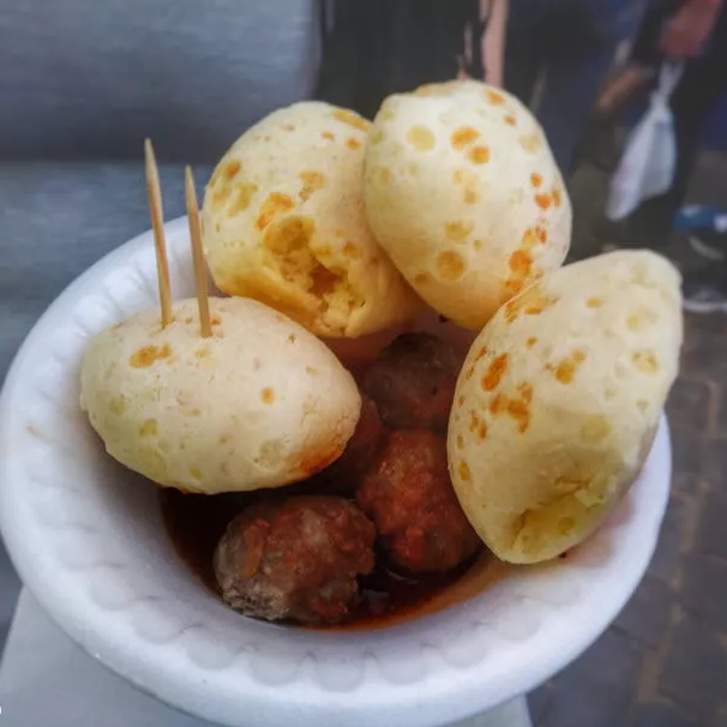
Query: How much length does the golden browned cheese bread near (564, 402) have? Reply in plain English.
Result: Estimated 0.067 m.
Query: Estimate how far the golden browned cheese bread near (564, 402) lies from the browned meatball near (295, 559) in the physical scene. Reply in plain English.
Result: I'd say 0.073 m.
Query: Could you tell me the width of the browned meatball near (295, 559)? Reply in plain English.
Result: That'd be about 0.036 m.
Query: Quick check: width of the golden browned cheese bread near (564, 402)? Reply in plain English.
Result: Just about 0.040 m.
